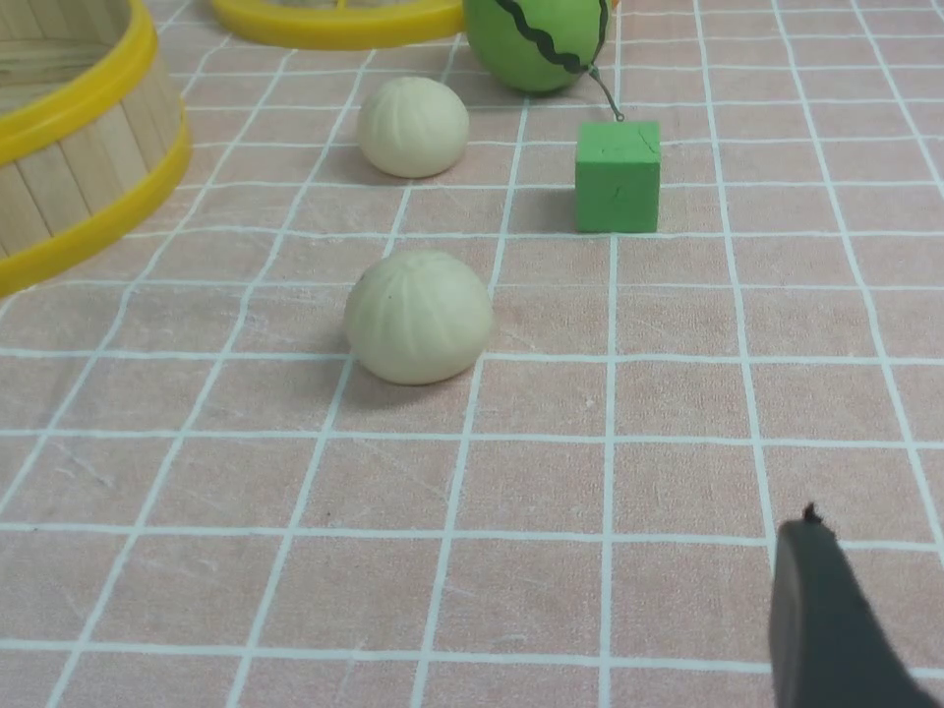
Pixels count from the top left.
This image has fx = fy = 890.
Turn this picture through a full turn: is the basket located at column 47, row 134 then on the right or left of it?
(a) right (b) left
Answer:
(b) left
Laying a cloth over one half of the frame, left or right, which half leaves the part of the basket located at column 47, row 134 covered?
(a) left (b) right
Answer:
(a) left
